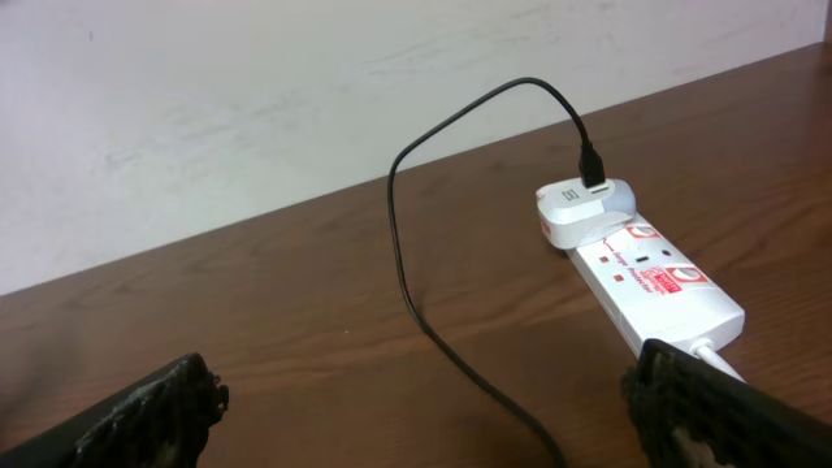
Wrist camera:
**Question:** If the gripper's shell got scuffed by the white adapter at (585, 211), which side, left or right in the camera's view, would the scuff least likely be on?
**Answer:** left

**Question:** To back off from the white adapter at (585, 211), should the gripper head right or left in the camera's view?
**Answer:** left

